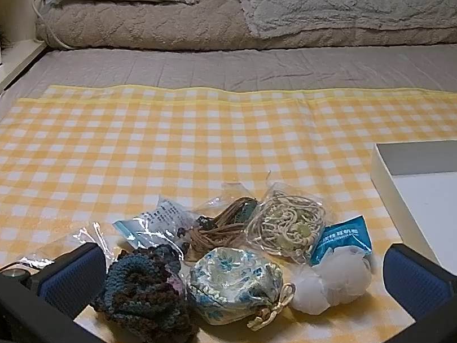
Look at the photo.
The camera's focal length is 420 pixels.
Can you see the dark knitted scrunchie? yes
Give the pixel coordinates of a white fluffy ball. (333, 282)
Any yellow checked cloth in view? yes
